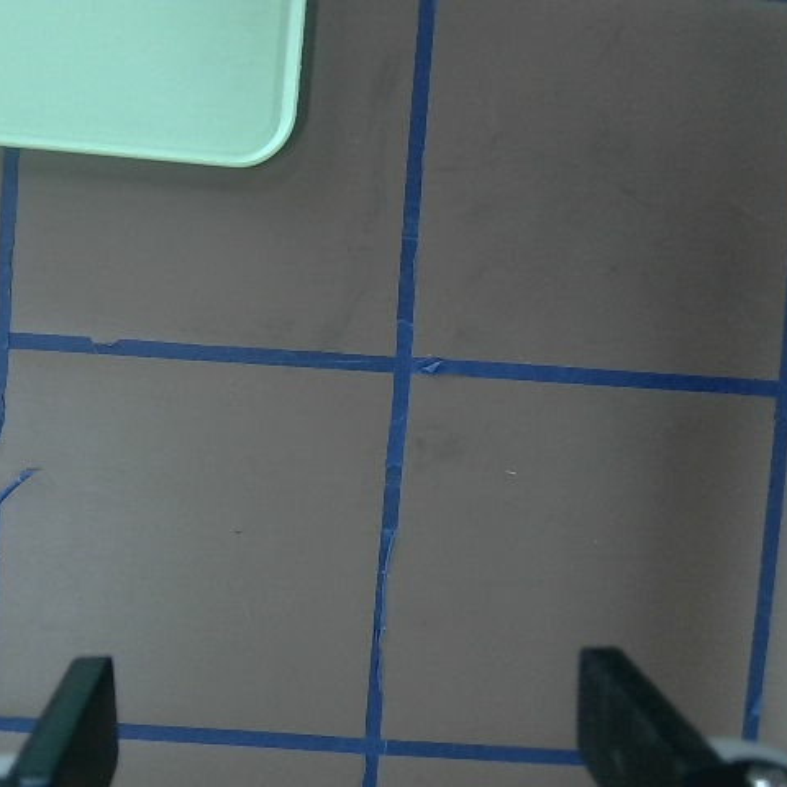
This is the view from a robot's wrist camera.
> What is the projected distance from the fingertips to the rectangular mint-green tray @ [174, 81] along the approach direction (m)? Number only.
0.314
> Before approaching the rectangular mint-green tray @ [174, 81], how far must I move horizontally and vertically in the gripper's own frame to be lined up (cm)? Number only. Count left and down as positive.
[8.1, -21.3]
